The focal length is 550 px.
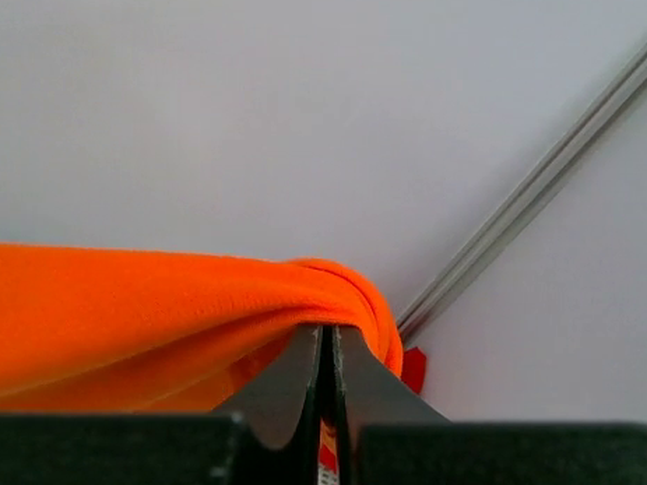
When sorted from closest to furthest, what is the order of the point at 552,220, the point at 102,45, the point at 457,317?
the point at 102,45, the point at 552,220, the point at 457,317

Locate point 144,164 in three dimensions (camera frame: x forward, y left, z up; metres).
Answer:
(0.678, 0.220, 0.096)

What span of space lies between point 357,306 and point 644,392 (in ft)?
1.398

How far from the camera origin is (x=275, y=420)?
7.3 centimetres

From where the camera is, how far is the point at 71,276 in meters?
0.139

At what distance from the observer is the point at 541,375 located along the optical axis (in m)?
0.565

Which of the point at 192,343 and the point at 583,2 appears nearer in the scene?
the point at 192,343

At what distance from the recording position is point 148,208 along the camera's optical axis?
724 millimetres

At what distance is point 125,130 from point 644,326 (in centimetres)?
58.3

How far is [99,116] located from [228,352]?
578mm

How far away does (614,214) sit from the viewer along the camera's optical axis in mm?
554

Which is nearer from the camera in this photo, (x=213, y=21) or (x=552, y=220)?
(x=213, y=21)

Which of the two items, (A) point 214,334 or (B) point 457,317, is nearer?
(A) point 214,334

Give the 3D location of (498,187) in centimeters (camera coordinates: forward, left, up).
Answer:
(68.0, -21.9, 6.8)

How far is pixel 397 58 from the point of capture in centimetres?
57.7

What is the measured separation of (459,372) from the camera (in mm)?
705

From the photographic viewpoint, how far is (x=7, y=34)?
0.578m

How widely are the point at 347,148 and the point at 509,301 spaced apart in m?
0.270

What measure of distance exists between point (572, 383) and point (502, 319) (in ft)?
0.481

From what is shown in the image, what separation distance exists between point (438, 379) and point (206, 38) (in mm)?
517

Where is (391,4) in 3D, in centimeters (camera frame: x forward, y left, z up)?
(54.1, -6.8, 23.5)

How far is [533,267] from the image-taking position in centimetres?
64.4

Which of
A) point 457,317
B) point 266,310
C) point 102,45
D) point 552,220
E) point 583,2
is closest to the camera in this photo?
point 266,310
